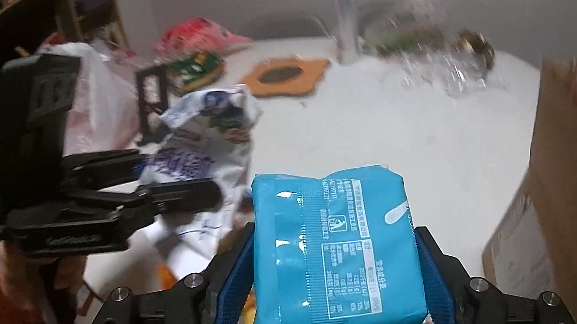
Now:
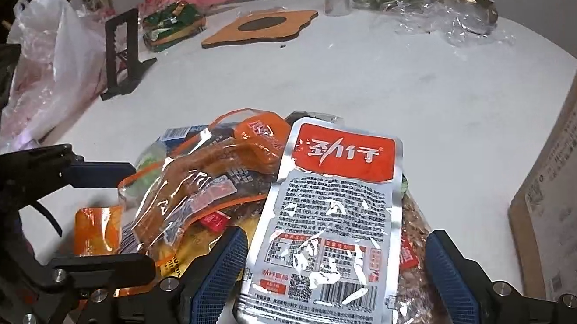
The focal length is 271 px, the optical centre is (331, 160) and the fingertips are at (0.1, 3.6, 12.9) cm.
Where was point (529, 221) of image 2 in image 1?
[492, 265]
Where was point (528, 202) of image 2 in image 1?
[492, 252]
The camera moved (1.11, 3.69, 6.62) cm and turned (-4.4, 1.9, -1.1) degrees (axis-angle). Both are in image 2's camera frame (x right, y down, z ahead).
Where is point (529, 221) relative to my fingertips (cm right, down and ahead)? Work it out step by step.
Same point in image 1: (492, 265)
Lens distortion: large, but it has little effect on this depth
Corrected for the turn = (492, 265) rotated by (4.4, -1.9, 1.1) degrees = (474, 243)
Shift in x = 474 - 529 = -55 px
Pixels from centre = 474 - 331 = 143 px
Depth = (focal length · move right - pixels from centre · move ahead) / shift = (271 · 1.11 - 143 · 6.62) / (-55) = (300.81 - 946.66) / (-55) = -645.85 / (-55) = 11.7 cm
Right of the camera ≈ 10.9 cm
Down from the camera ≈ 3.4 cm
Offset = (right, down, depth) - fingertips = (10.9, 3.4, 11.7) - (0.1, 3.6, 12.9) = (10.8, -0.2, -1.2) cm
Would closing now pinch that exact spot? no
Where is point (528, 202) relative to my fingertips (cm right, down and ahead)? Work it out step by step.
Same point in image 1: (492, 252)
Lens distortion: large, but it has little effect on this depth
Corrected for the turn = (492, 252) rotated by (4.4, -1.9, 1.1) degrees = (475, 231)
Shift in x = 475 - 528 = -53 px
Pixels from centre = 475 - 331 = 144 px
Depth = (focal length · move right - pixels from centre · move ahead) / shift = (271 · 1.11 - 144 · 6.62) / (-53) = (300.81 - 953.28) / (-53) = -652.47 / (-53) = 12.3 cm
Right of the camera ≈ 11.2 cm
Down from the camera ≈ 2.4 cm
Offset = (right, down, depth) - fingertips = (11.2, 2.4, 12.3) - (0.1, 3.6, 12.9) = (11.1, -1.2, -0.6) cm
Would closing now pinch that exact spot? no
